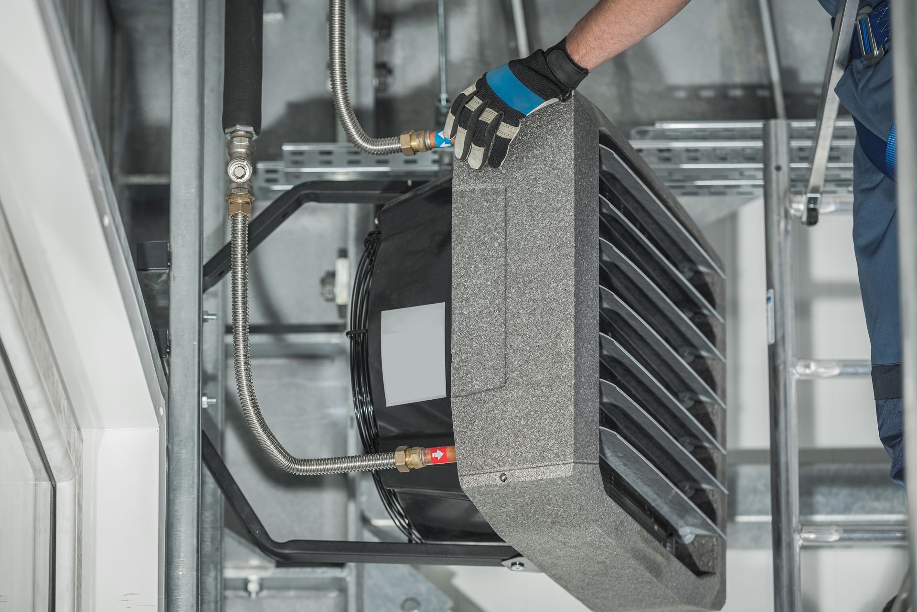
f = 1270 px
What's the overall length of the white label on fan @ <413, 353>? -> 0.12 m.
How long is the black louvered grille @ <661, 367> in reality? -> 0.56 m.
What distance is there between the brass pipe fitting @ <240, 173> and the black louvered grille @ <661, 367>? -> 0.62 m.
